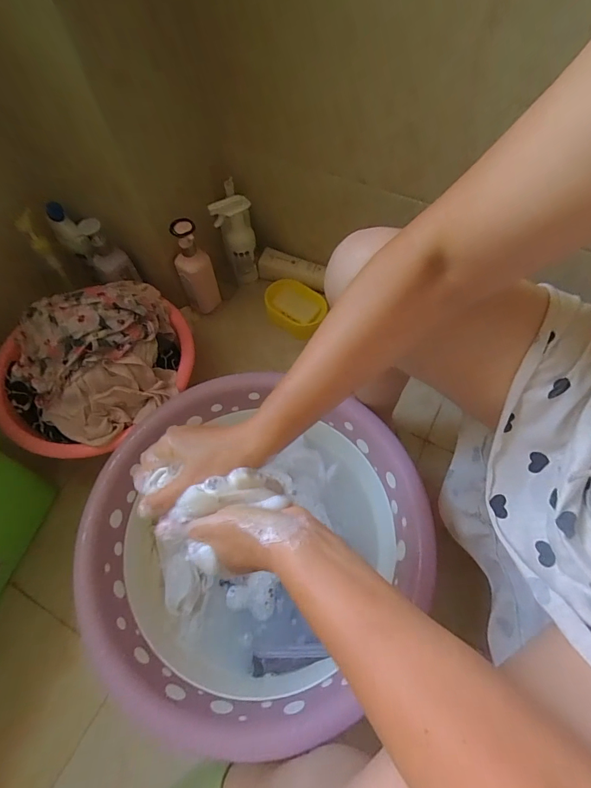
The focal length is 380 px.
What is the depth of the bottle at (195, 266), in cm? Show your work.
Endpoints: (174, 220), (211, 313)
True size ≈ 22.6 cm
Apparent size = √((211 - 174)² + (313 - 220)²) = 100 px
Depth = focal length × true size / apparent size = 380 × 22.6 / 100 = 85.9 cm
